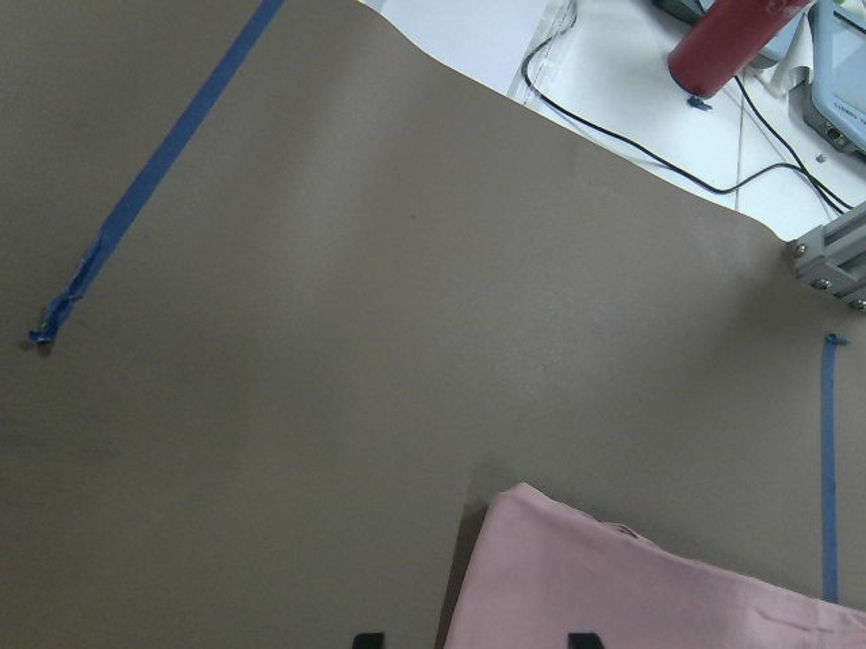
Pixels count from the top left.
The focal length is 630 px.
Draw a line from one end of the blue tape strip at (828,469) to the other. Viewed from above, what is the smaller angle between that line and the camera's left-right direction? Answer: 70 deg
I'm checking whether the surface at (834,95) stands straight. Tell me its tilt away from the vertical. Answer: 87 deg
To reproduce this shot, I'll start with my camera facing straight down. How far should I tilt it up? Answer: 31 deg
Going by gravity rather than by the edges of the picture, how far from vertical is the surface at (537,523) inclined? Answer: 88 deg
